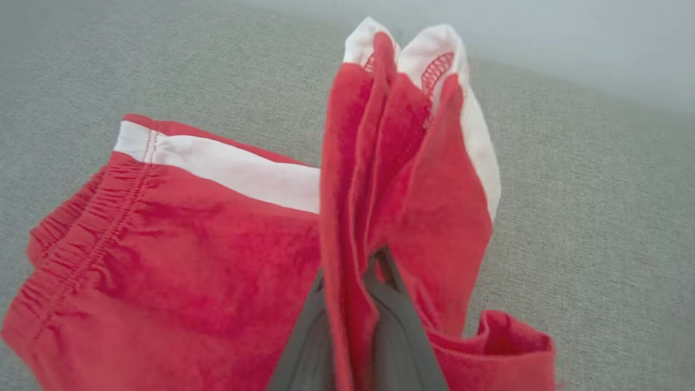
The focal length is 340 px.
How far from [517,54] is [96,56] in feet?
1.43

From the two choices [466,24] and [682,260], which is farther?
[466,24]

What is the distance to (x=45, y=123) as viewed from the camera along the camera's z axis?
240 millimetres

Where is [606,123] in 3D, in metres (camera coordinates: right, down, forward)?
(0.204, -0.057, 0.257)

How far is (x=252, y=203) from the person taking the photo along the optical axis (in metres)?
0.19

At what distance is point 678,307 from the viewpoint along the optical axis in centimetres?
18.0

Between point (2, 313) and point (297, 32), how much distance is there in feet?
0.92

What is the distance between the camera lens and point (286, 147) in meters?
0.23

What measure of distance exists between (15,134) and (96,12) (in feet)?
0.45

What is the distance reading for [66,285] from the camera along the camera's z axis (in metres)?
0.16

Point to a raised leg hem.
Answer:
[410,53]

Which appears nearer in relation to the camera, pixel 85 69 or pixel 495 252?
pixel 495 252

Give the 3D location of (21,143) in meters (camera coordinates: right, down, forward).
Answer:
(-0.216, -0.035, 0.232)

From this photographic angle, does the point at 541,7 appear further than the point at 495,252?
Yes

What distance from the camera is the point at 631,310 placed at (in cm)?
17.9

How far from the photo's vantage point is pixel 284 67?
0.28 m

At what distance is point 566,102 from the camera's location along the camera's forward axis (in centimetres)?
26.8

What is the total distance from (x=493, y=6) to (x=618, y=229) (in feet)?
0.98
